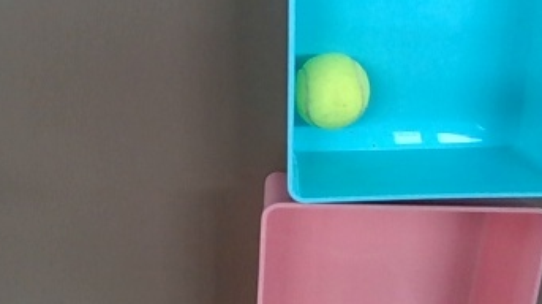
[request] What does the tennis ball located at (334, 87) measure across, in m? Round it.
[reply] 0.06 metres or so.
[request] Is the tennis ball located at (334, 87) farther from the camera than the pink bin located at (425, 290), or is it the other way around?
[reply] The pink bin is farther.
